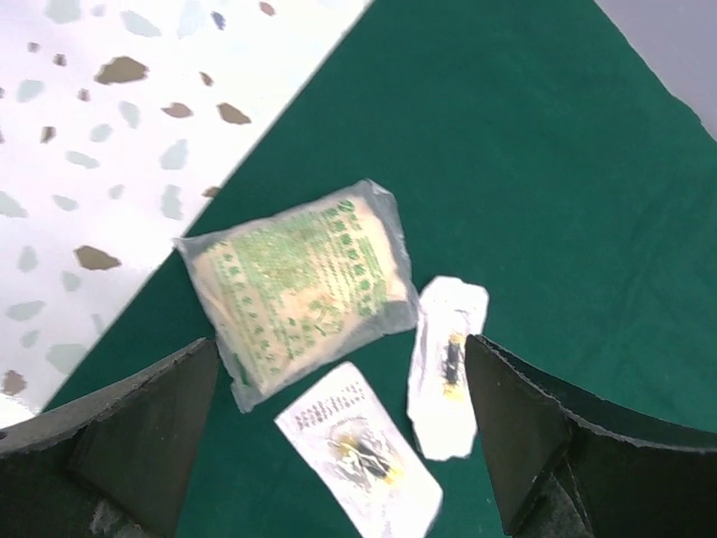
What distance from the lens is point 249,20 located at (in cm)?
25.7

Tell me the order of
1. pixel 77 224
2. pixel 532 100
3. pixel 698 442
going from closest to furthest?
pixel 698 442
pixel 77 224
pixel 532 100

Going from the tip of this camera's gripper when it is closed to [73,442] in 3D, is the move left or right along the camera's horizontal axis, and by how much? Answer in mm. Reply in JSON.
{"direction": "left", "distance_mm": 41}

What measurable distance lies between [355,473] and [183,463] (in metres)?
0.15

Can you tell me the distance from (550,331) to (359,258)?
171mm

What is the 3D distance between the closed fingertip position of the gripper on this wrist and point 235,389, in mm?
95

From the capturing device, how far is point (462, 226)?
30.0 cm

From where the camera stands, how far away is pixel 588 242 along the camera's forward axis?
347 millimetres

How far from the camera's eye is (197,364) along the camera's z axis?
5.08 inches

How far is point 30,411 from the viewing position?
0.640 ft

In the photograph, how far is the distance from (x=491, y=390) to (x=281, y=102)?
211 mm

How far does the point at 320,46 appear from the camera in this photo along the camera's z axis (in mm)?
273

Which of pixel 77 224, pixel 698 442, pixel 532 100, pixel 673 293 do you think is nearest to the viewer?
pixel 698 442

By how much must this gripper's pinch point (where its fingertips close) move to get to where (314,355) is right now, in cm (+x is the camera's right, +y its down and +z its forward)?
(-1.9, 2.0, 8.4)

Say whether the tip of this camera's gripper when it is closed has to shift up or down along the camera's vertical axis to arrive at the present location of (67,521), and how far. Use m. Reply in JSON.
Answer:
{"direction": "down", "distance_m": 0.017}

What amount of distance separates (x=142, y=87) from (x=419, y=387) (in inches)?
9.06

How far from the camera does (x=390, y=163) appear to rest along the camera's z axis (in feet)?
0.93

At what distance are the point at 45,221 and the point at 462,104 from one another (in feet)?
0.87

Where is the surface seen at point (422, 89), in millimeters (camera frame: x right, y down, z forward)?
(39, -127, 300)

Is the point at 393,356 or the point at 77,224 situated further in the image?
the point at 393,356

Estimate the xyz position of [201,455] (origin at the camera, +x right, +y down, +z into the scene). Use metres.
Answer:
(-0.083, 0.093, 0.219)

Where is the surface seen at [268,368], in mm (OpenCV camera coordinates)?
(-49, 48, 220)

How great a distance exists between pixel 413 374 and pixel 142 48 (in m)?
0.24

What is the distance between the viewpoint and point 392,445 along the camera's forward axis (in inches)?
10.14

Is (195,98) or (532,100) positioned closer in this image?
(195,98)

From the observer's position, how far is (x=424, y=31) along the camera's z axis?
12.05 inches

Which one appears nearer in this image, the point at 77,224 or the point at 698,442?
the point at 698,442
